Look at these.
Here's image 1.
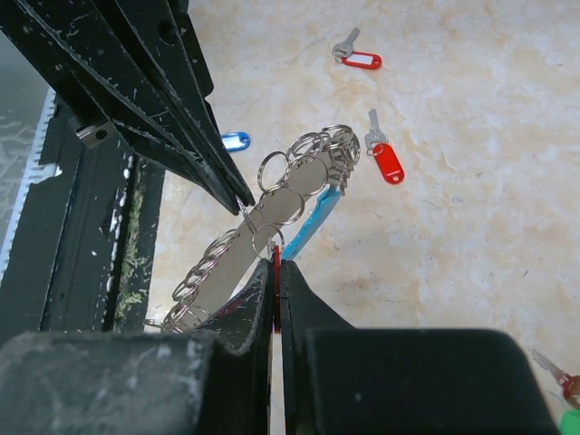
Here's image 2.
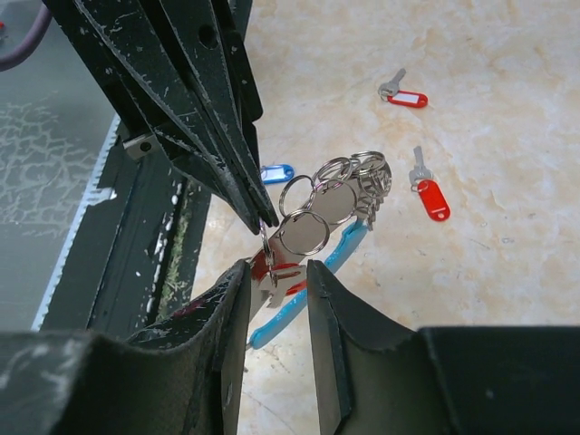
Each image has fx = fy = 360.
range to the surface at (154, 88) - 139 millimetres
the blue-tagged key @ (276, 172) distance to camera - 405 millimetres
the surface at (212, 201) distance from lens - 412 millimetres
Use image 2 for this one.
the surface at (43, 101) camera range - 533 millimetres
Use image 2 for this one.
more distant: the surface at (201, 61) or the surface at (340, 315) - the surface at (201, 61)
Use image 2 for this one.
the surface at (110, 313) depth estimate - 363 millimetres
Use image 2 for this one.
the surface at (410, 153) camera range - 398 millimetres
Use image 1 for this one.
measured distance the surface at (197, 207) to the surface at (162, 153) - 193 millimetres
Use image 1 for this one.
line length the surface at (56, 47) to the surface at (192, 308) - 127 millimetres
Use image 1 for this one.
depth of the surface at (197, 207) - 378 millimetres
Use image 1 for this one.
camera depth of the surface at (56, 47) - 141 millimetres
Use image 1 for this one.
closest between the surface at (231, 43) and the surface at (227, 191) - the surface at (227, 191)
